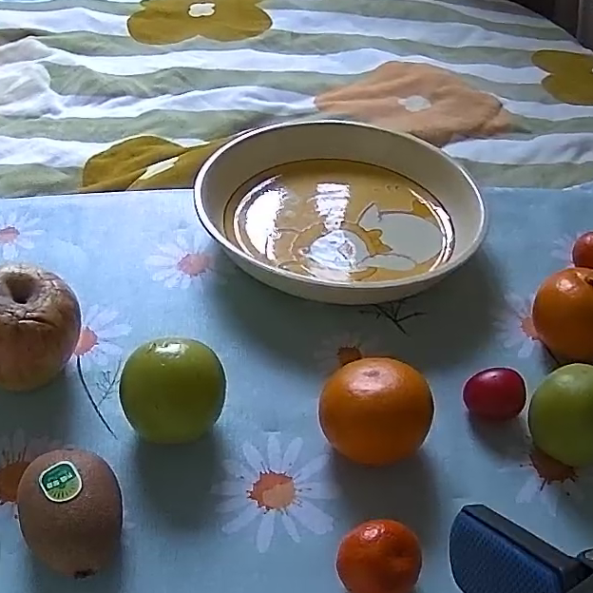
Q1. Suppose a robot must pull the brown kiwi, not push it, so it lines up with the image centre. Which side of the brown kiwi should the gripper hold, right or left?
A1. right

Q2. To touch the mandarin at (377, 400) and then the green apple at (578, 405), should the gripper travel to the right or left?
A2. right

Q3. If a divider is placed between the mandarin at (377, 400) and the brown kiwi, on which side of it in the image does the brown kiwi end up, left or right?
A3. left

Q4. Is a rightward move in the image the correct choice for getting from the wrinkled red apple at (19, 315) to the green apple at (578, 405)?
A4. yes

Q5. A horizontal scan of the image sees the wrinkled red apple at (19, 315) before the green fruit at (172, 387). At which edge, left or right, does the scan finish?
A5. right

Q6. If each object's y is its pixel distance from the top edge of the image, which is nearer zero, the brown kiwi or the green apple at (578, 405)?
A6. the green apple

